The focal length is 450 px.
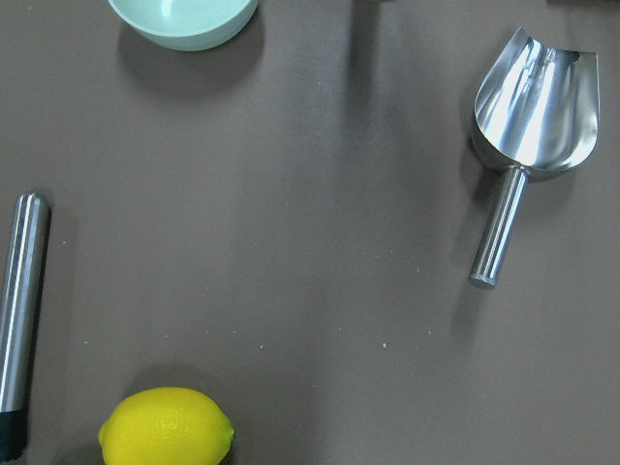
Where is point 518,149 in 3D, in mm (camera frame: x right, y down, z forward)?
(162, -64, 350)

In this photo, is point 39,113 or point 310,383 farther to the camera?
point 39,113

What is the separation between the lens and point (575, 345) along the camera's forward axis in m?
0.348

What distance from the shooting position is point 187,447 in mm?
292

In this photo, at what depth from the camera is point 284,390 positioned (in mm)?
349

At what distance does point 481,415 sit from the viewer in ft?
1.117

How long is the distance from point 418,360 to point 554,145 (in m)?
0.199

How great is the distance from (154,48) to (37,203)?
6.74 inches

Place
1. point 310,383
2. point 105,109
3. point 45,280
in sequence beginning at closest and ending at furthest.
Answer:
point 310,383
point 45,280
point 105,109

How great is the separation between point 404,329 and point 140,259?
223mm

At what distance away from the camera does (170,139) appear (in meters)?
0.392

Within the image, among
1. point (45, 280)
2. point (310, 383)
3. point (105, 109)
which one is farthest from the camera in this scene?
point (105, 109)

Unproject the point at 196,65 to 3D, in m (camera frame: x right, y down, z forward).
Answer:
(-0.104, -0.150, 0.405)

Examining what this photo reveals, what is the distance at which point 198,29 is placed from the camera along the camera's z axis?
407mm

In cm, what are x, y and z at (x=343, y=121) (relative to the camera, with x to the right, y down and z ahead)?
(2.8, -9.5, 38.9)

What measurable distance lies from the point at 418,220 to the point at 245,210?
145 mm

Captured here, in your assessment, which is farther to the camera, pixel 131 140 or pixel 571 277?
pixel 131 140

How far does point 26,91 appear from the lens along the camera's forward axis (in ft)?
1.330

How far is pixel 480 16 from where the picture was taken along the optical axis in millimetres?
405

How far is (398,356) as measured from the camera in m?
0.351

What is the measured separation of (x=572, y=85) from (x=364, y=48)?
6.89 inches

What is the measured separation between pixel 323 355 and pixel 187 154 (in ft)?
0.671

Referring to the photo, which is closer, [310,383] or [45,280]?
[310,383]
